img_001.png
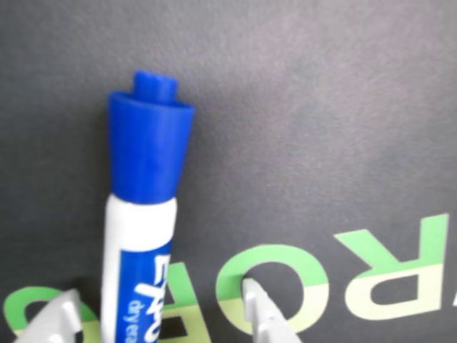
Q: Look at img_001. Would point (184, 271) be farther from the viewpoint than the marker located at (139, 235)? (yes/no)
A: yes
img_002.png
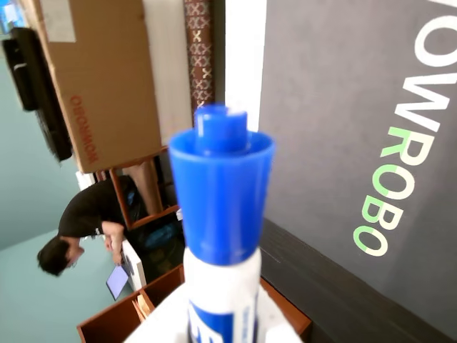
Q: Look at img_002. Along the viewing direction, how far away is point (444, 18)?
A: 0.194 meters
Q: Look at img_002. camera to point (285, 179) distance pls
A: 0.381 meters
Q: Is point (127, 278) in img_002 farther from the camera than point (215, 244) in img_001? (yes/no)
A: yes
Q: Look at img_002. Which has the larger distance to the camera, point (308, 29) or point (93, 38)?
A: point (93, 38)
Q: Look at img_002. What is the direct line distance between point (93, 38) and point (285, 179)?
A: 0.502 meters
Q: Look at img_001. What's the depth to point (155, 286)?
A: 0.066 meters
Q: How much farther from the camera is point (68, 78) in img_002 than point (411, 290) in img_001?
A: 0.448 meters
